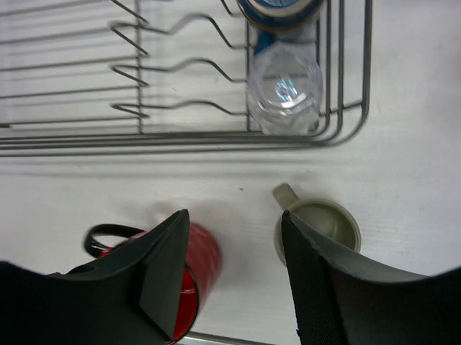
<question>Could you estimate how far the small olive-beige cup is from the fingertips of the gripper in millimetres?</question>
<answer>130 mm.</answer>
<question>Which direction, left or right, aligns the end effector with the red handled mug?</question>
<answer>Left.</answer>
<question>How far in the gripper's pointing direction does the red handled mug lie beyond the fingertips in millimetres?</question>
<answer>Approximately 18 mm.</answer>
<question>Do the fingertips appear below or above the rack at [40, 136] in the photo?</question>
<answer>Below.</answer>
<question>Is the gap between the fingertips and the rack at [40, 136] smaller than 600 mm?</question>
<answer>yes</answer>
